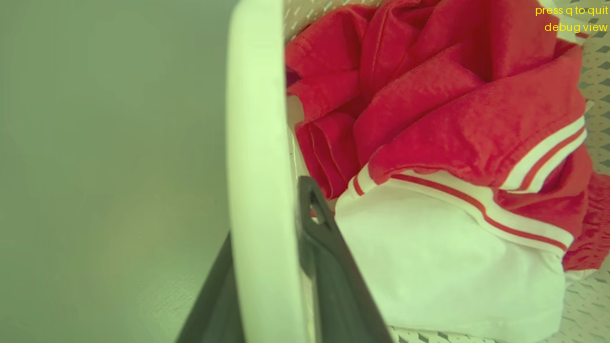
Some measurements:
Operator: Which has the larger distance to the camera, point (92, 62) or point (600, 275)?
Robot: point (600, 275)
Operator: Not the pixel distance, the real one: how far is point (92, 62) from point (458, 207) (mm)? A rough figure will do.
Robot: about 228 mm
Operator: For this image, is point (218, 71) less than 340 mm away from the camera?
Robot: yes
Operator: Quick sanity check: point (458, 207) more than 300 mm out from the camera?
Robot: no
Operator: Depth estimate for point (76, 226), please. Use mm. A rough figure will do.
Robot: about 177 mm
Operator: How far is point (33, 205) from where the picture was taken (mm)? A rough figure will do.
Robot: about 170 mm
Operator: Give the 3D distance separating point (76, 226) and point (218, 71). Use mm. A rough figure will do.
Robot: about 134 mm
